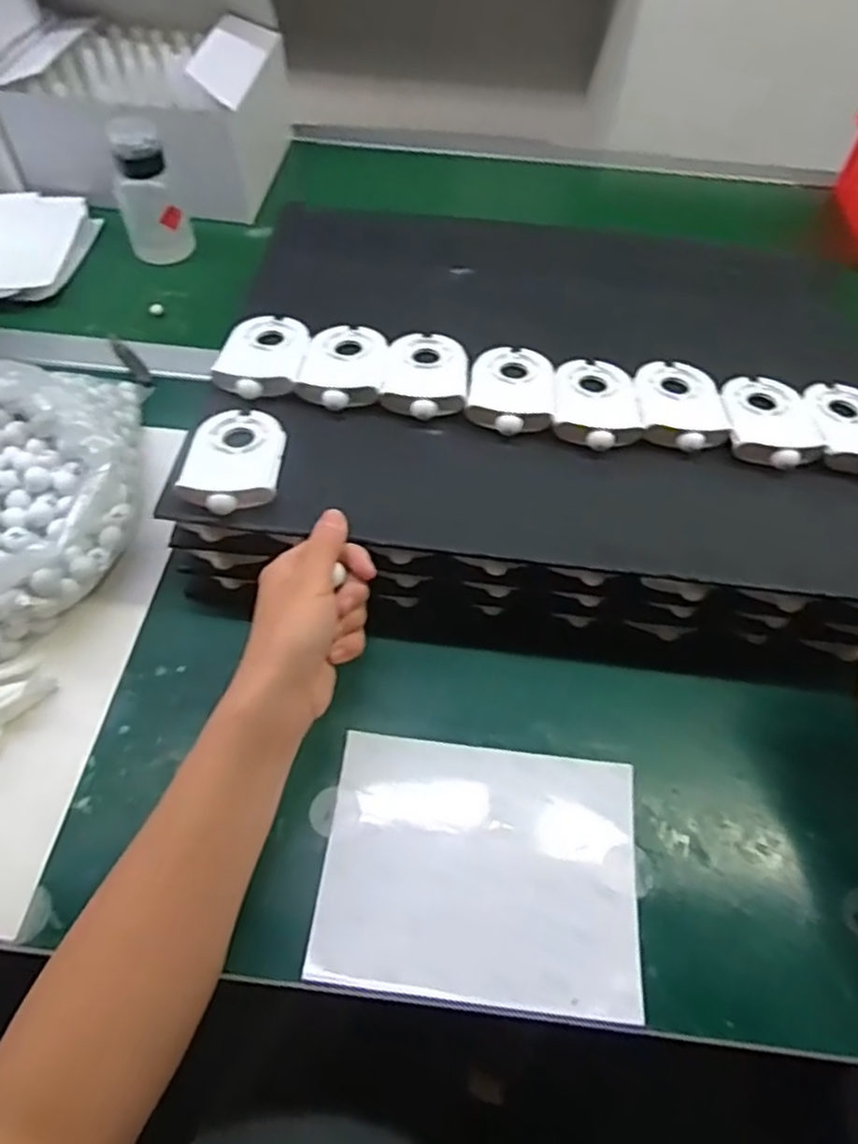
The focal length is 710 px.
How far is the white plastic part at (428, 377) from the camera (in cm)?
50.4
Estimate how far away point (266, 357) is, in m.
0.50
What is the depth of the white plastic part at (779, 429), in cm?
48.8
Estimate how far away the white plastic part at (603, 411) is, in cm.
49.4
